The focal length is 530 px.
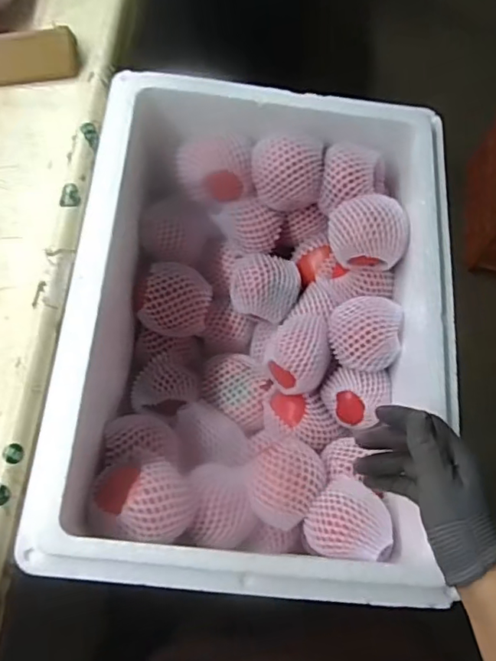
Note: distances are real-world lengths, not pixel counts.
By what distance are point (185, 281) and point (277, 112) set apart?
0.214 m

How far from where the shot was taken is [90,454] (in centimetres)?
49.7

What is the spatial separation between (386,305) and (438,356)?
0.105m

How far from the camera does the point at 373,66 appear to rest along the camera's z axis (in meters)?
1.969

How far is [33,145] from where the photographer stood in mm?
597

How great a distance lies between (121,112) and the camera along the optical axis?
0.569 m

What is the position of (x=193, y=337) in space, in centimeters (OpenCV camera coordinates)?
(-7.0, 1.1, 68.3)

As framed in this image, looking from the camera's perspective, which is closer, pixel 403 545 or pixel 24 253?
pixel 403 545

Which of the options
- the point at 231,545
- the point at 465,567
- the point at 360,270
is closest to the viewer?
the point at 465,567

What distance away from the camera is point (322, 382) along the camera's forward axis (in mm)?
604

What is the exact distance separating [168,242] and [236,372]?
18.2 cm

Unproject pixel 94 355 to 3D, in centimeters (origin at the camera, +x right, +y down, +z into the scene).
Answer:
(-13.7, 2.3, 47.8)

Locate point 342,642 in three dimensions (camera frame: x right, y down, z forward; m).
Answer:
(0.109, 0.360, 0.582)

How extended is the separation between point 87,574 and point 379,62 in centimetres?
202.4

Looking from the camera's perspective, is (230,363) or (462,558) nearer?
(462,558)

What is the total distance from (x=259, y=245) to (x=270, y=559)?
0.368 metres

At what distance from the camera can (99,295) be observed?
0.493 m

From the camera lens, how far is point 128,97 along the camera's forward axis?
0.577 meters

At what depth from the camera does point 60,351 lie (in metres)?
0.477

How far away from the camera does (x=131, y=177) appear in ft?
1.861

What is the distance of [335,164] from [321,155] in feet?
0.061

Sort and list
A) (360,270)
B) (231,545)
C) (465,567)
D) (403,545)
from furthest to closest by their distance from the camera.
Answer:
1. (360,270)
2. (231,545)
3. (403,545)
4. (465,567)
